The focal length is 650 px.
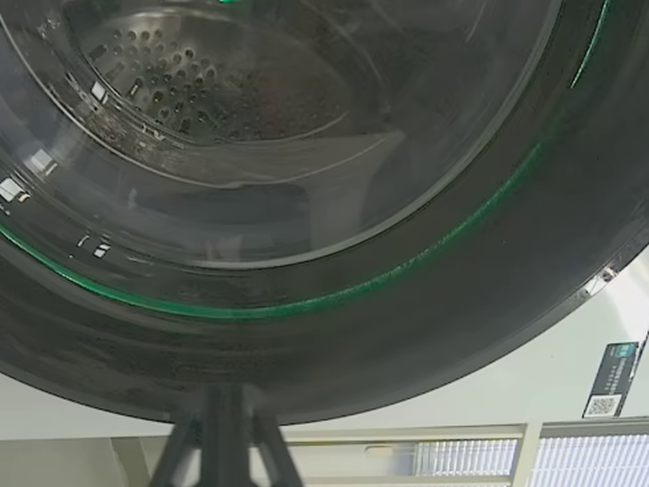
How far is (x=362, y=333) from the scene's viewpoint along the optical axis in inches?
14.65

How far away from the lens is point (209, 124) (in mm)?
380

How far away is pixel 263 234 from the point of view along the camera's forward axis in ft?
1.221

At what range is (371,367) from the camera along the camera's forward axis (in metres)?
0.381

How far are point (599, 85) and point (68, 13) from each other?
0.270m

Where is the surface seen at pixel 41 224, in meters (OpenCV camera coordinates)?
(-0.154, -0.011, 0.340)

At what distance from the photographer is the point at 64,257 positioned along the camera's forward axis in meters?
0.343

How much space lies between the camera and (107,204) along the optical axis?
1.191ft

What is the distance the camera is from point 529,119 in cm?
34.5

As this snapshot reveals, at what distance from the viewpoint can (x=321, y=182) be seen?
0.379 m

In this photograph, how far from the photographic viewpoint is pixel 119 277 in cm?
35.3

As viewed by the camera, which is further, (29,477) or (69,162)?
(29,477)

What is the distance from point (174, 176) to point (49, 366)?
5.32 inches

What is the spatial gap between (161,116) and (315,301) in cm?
14.0

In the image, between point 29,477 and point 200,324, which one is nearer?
point 200,324

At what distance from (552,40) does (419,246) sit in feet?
0.381

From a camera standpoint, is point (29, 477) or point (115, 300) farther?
point (29, 477)

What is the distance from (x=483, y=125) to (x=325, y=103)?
8.5 centimetres

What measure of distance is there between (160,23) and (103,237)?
12.2 centimetres

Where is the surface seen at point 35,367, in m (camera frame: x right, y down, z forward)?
(-0.171, 0.073, 0.362)

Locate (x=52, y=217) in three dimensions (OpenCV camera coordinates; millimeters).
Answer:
(-150, -15, 344)
